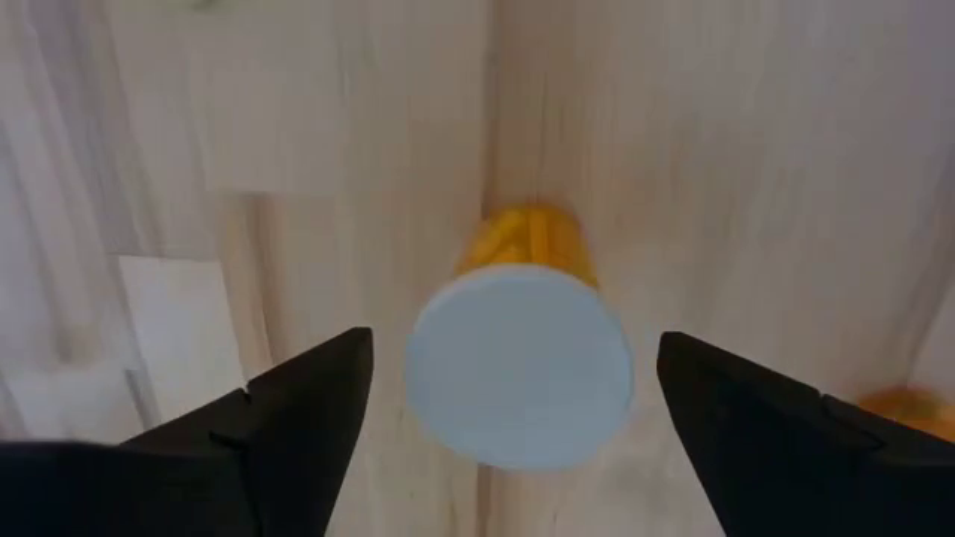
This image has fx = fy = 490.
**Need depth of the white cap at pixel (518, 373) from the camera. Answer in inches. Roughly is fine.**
3 in.

